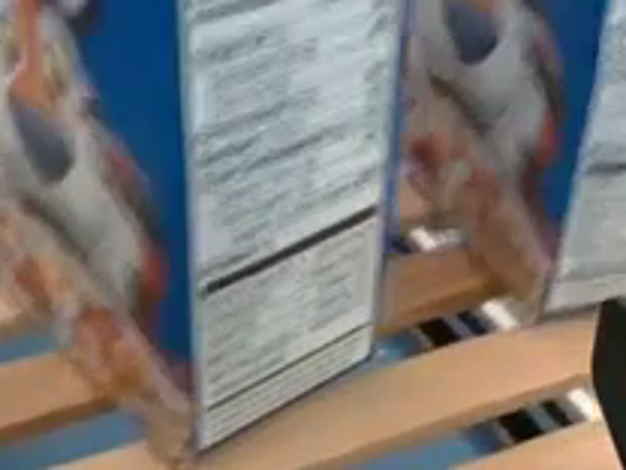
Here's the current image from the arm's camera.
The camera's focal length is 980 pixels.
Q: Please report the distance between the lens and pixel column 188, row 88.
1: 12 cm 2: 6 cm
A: 1
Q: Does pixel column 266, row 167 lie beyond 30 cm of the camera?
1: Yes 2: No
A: 2
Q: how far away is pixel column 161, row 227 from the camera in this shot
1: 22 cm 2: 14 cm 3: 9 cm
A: 2
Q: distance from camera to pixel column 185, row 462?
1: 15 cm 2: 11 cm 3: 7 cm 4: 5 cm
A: 1
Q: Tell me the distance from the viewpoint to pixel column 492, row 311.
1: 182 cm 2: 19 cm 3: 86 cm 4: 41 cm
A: 2
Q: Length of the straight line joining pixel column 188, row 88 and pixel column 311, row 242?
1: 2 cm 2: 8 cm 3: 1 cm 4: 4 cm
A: 4
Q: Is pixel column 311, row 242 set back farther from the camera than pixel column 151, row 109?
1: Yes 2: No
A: 1
